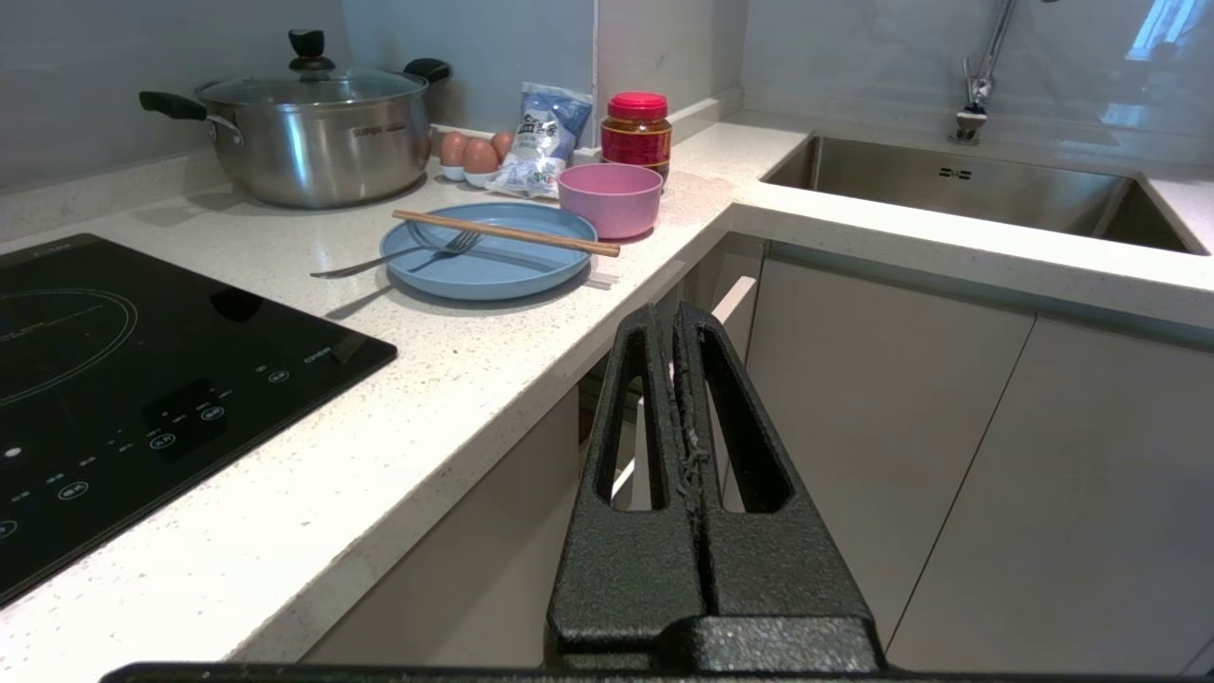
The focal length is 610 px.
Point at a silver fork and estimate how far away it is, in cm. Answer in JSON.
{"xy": [371, 265], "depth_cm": 52.0}
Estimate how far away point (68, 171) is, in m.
0.648
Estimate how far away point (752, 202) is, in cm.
77.0
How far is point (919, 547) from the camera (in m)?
0.906
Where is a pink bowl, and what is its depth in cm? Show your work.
Position in the image: (610, 196)
Edge pixels: (559, 199), (659, 204)
Span in the image = √((659 − 559)² + (204 − 199)²) = 100 px
Actual span ≈ 10.6 cm
Depth = focal length × actual span / span in the image = 610 × 10.6 / 100 = 64.7 cm
